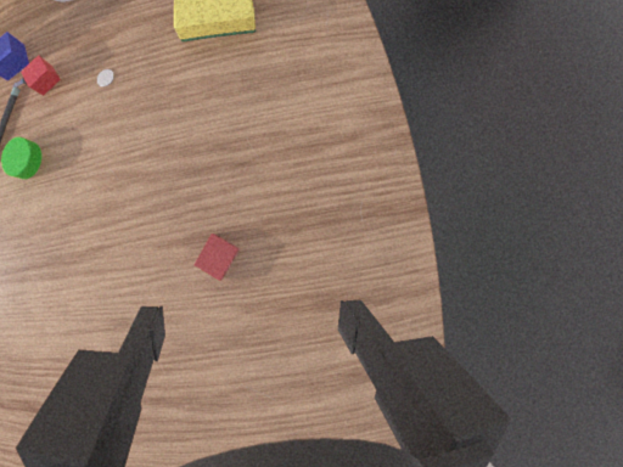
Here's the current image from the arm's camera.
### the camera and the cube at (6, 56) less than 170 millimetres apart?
No.

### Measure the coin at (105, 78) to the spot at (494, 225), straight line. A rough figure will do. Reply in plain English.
Straight line: 1233 millimetres.

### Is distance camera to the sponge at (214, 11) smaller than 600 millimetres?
Yes.

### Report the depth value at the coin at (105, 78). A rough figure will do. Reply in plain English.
343 millimetres.

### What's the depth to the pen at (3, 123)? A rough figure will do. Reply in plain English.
Somewhere near 322 millimetres.

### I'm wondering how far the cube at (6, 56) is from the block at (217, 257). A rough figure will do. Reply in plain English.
Approximately 374 millimetres.

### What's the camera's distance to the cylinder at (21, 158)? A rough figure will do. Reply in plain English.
Looks like 309 millimetres.

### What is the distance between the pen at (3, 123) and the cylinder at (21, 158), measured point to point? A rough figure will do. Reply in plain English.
It's about 82 millimetres.

